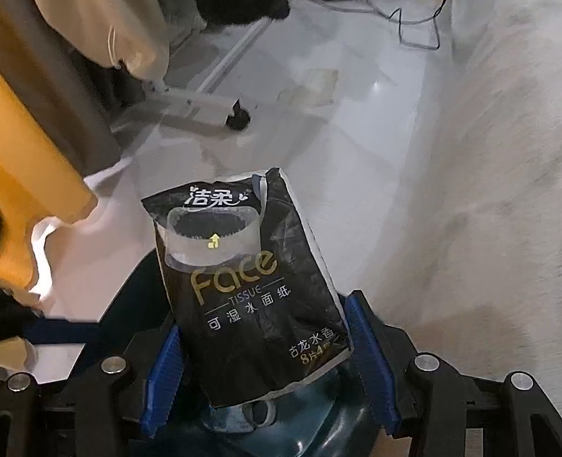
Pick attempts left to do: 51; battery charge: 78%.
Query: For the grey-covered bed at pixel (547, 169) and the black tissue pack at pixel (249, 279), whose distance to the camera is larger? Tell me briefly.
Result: The grey-covered bed sits farther back.
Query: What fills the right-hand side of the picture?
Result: A large surface covered in pale grey fabric fills the right-hand side.
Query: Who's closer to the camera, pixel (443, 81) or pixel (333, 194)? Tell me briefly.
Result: Pixel (333, 194) is in front.
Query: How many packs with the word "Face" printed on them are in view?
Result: There is one pack with the word "Face" on it.
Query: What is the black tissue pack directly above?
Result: The black tissue pack is above a dark teal bin.
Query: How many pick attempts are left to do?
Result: There are 51 pick attempts left to do.
